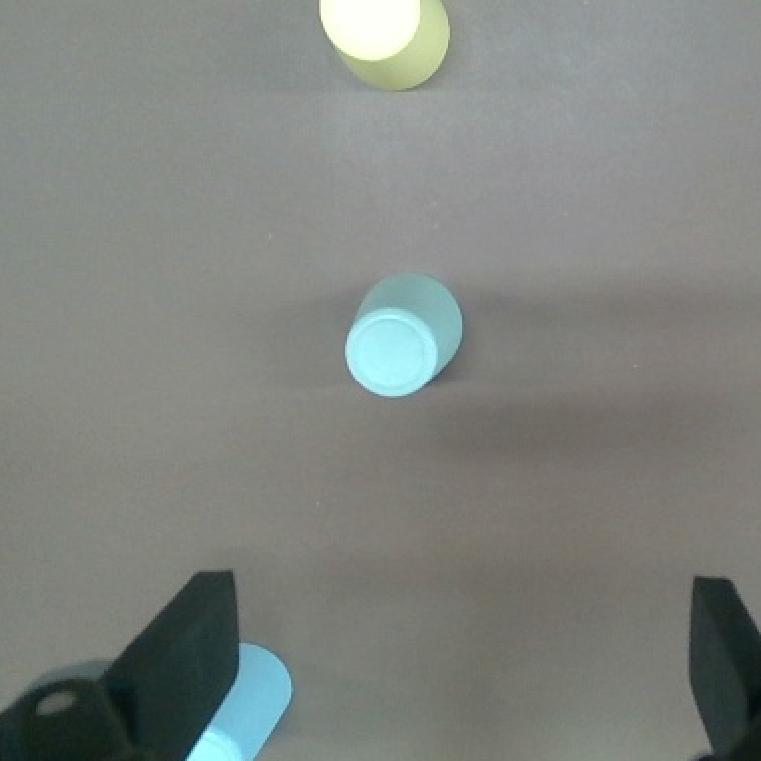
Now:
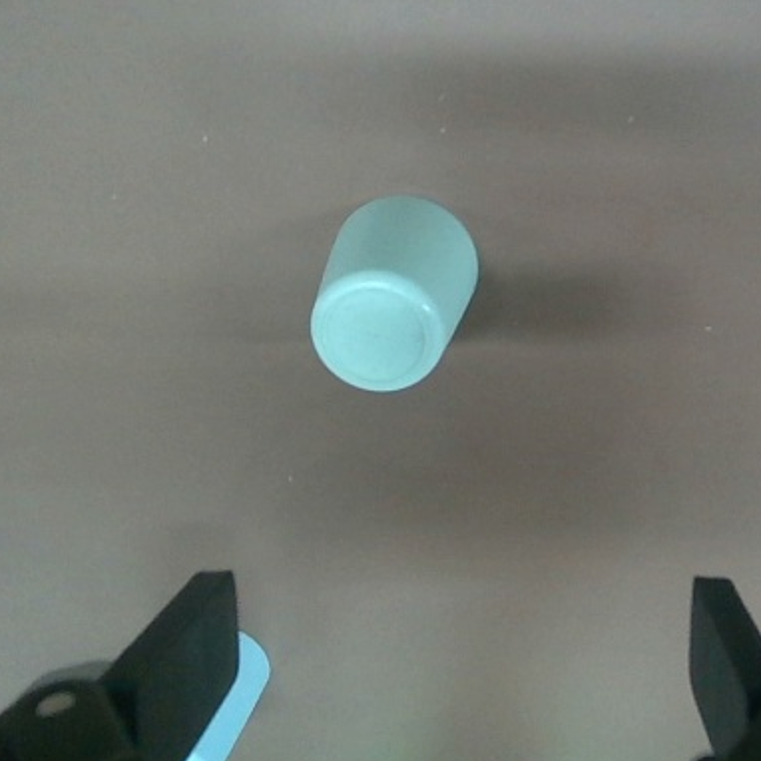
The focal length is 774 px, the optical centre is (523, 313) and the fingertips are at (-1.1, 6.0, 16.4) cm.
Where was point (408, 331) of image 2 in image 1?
[413, 349]
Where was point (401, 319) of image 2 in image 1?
[409, 341]
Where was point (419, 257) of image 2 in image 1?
[422, 304]
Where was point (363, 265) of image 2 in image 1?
[383, 305]
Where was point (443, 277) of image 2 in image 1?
[439, 320]
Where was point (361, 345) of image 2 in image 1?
[379, 360]
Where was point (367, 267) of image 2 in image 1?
[385, 306]
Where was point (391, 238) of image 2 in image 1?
[402, 291]
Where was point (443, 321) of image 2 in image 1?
[438, 349]
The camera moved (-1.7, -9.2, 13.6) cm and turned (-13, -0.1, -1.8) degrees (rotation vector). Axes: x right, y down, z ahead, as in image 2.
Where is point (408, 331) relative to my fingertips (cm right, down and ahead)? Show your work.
In image 1: (413, 349)
Lens distortion: small
Corrected for the turn = (413, 349) rotated by (13, 0.1, 1.8) degrees = (414, 168)
Shift in y = 168 - 331 = -163 px
Pixels from centre = 168 - 313 = -145 px
Depth = (focal length × move down - pixels from centre × move ahead) / shift = (774 × (-9.2) - (-145) × 13.6) / (-163) = (-7120.8 - (-1972)) / (-163) = -5148.8 / (-163) = 31.6 cm
Right of the camera = (x - centre x) × depth / focal length = (408 - 523) × 31.6 / 774 = -4.7 cm
Down from the camera = (y - centre y) × depth / focal length = (331 - 313) × 31.6 / 774 = 0.7 cm
Offset = (right, down, depth) - fingertips = (-4.7, 0.7, 31.6) - (-1.1, 6.0, 16.4) = (-3.6, -5.3, 15.2) cm
If I closed now, would that point be between the fingertips? no
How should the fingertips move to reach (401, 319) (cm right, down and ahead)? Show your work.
In image 1: (409, 341)
Lens distortion: small
Corrected for the turn = (409, 341) rotated by (13, 0.1, 1.8) degrees = (410, 160)
Shift in y = 160 - 319 = -159 px
Pixels from centre = 160 - 313 = -153 px
Depth = (focal length × move down - pixels from centre × move ahead) / shift = (774 × (-9.2) - (-153) × 13.6) / (-159) = (-7120.8 - (-2080.8)) / (-159) = -5040 / (-159) = 31.7 cm
Right of the camera = (x - centre x) × depth / focal length = (401 - 523) × 31.7 / 774 = -5.0 cm
Down from the camera = (y - centre y) × depth / focal length = (319 - 313) × 31.7 / 774 = 0.2 cm
Offset = (right, down, depth) - fingertips = (-5.0, 0.2, 31.7) - (-1.1, 6.0, 16.4) = (-3.9, -5.8, 15.3) cm
If I closed now, would that point be between the fingertips? no
